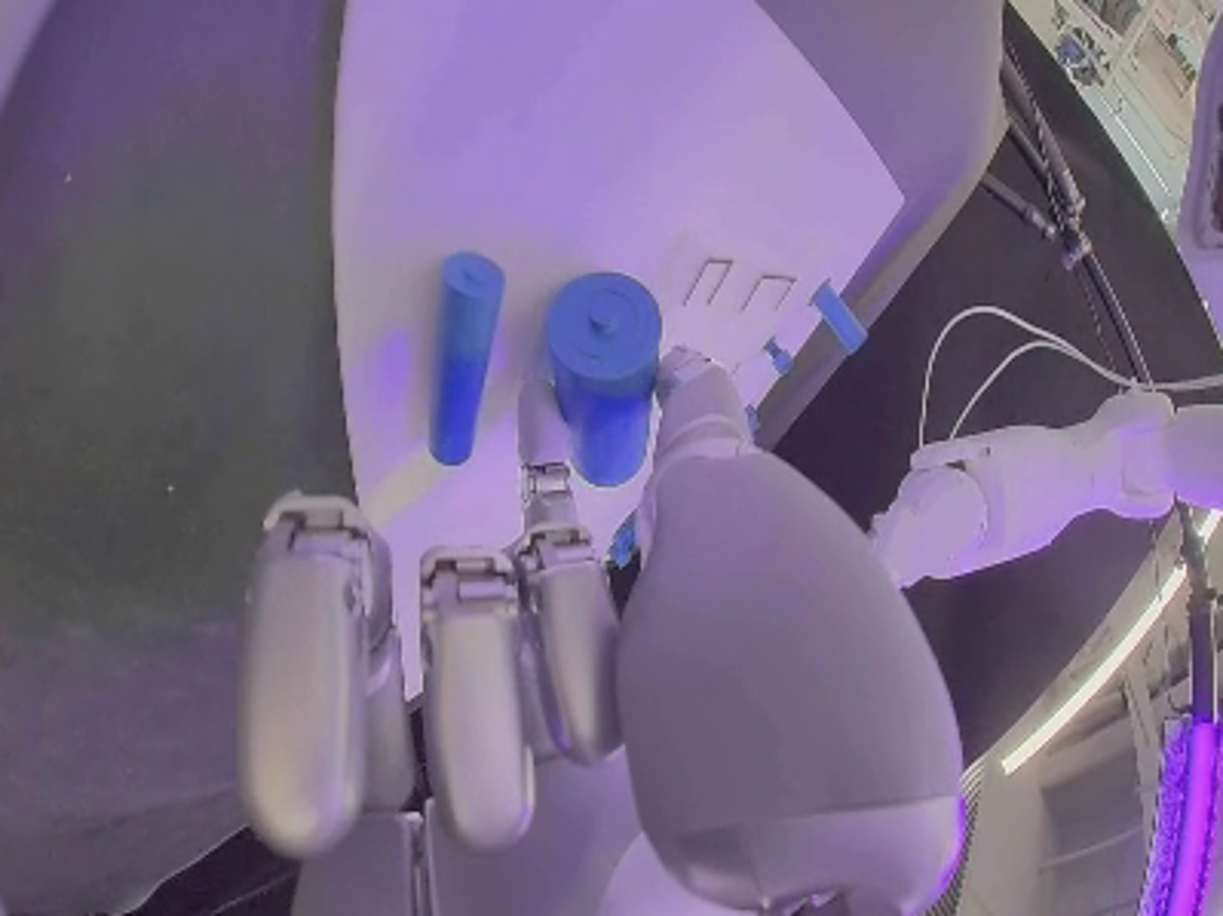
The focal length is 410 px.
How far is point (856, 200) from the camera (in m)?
0.209
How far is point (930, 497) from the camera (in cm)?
33.3
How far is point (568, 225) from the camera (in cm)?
9.9
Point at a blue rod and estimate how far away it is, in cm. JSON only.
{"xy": [467, 350], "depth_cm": 8.7}
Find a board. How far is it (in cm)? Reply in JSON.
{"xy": [593, 44], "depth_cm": 6.6}
